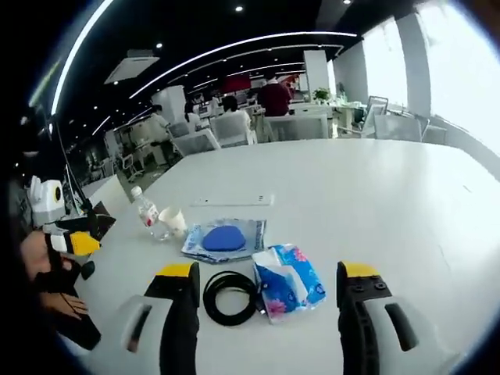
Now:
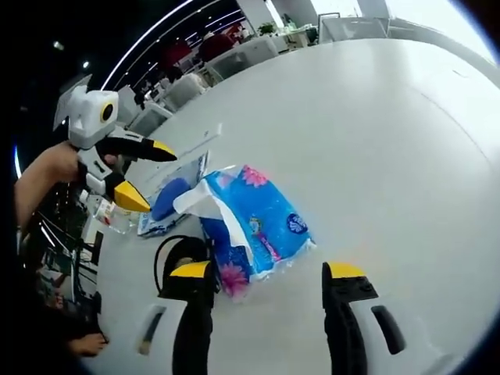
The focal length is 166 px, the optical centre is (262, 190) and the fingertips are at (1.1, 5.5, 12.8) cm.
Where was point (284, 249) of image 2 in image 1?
[311, 299]
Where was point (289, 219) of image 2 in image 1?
[317, 285]
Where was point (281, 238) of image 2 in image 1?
[311, 293]
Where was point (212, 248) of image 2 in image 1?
[263, 288]
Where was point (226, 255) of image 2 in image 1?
[273, 294]
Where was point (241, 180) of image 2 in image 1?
[292, 254]
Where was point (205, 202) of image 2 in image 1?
[278, 266]
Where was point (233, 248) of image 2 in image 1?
[282, 292]
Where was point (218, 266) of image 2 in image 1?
[264, 298]
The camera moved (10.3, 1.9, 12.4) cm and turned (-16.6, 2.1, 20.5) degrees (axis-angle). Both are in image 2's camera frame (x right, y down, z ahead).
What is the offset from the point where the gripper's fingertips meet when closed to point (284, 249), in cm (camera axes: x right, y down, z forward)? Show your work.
Match in image 1: (311, 299)
Lens distortion: too large to triangulate
Depth ~ 15.1 cm
Right of the camera ~ 2.1 cm
Down from the camera ~ 5.6 cm
From the fingertips = (right, down, depth) - fingertips = (2.1, 5.6, 15.1) - (1.1, 5.5, 12.8) = (1.0, 0.1, 2.3) cm
Would closing now pinch that exact spot? no
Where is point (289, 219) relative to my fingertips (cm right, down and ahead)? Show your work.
Match in image 1: (317, 285)
Lens distortion: too large to triangulate
Depth ~ 16.0 cm
Right of the camera = (x - centre x) * depth / focal length = (289 - 262) * 16.0 / 166 = 2.6 cm
Down from the camera = (y - centre y) * depth / focal length = (219 - 190) * 16.0 / 166 = 2.8 cm
From the fingertips = (right, down, depth) - fingertips = (2.6, 2.8, 16.0) - (1.1, 5.5, 12.8) = (1.5, -2.7, 3.2) cm
Would closing now pinch that exact spot? no
